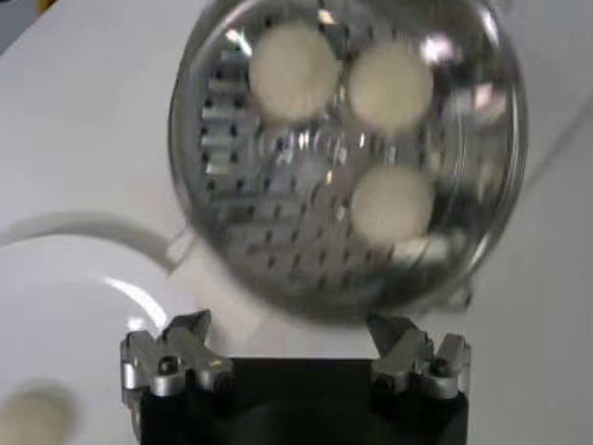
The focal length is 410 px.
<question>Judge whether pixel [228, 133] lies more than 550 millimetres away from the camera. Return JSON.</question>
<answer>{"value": false}</answer>
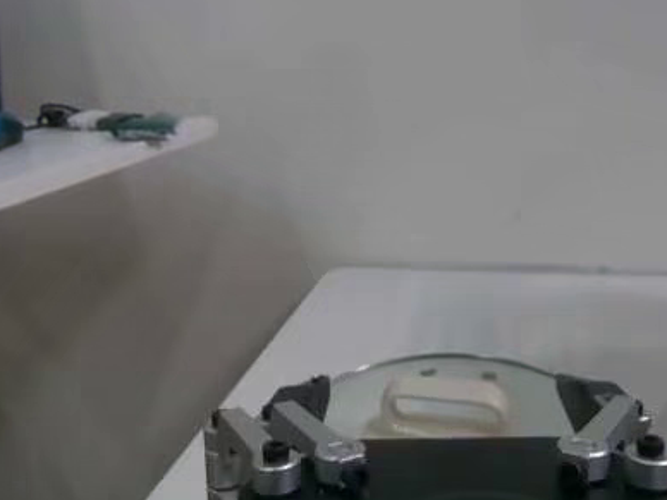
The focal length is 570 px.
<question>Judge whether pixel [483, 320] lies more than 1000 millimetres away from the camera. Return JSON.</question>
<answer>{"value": false}</answer>
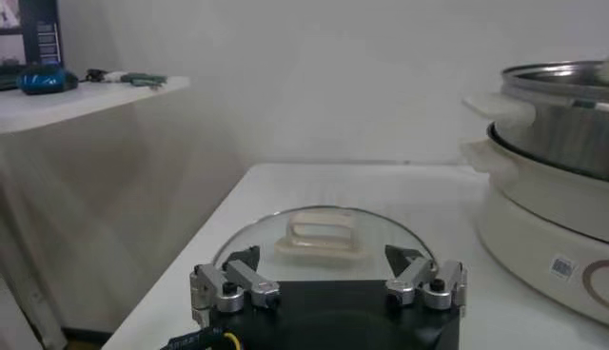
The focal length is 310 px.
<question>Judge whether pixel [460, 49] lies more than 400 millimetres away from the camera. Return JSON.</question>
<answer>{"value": true}</answer>
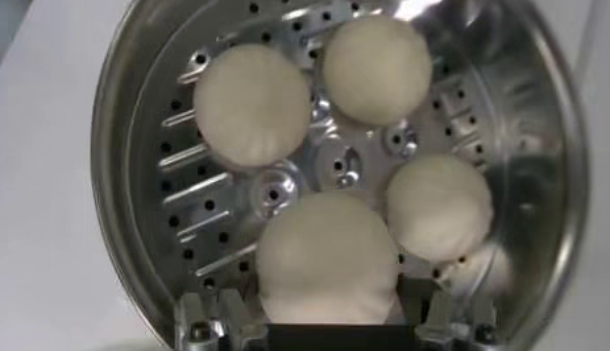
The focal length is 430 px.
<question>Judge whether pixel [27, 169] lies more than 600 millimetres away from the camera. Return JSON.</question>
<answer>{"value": false}</answer>
